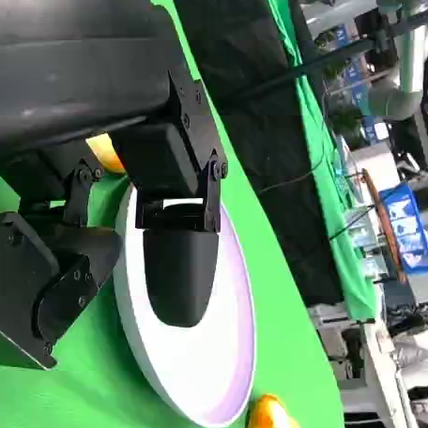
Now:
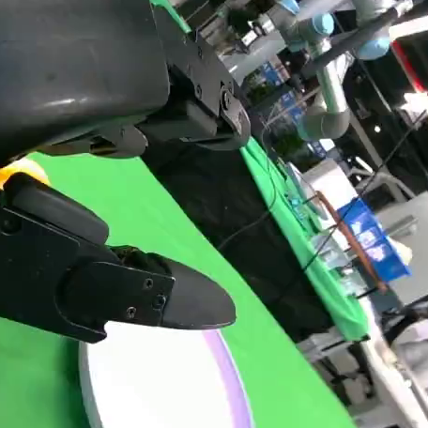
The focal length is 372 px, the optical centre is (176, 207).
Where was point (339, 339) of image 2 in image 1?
[343, 315]
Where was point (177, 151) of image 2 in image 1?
[235, 89]
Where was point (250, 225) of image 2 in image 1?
[288, 182]
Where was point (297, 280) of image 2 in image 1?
[320, 247]
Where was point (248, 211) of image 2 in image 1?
[290, 167]
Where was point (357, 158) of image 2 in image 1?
[408, 153]
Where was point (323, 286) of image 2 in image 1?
[343, 260]
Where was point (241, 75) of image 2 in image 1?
[317, 30]
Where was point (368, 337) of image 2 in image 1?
[373, 321]
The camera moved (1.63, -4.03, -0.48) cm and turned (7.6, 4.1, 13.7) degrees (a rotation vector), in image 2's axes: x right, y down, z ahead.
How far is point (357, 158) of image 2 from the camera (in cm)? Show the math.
In image 1: (408, 153)
Lens distortion: small
With the camera's turn undone = (408, 153) rotated by (-7.6, -4.1, -13.7) degrees = (357, 156)
Shift in y = 156 - 158 = -2 px, too small to triangulate
Depth by eye ≈ 511.4 cm
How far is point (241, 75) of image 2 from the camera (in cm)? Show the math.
In image 1: (317, 30)
Lens distortion: small
With the camera's turn undone = (317, 30) rotated by (-7.6, -4.1, -13.7) degrees = (244, 67)
Shift in y = 67 - 75 = -8 px, too small to triangulate
Depth by eye ≈ 167.4 cm
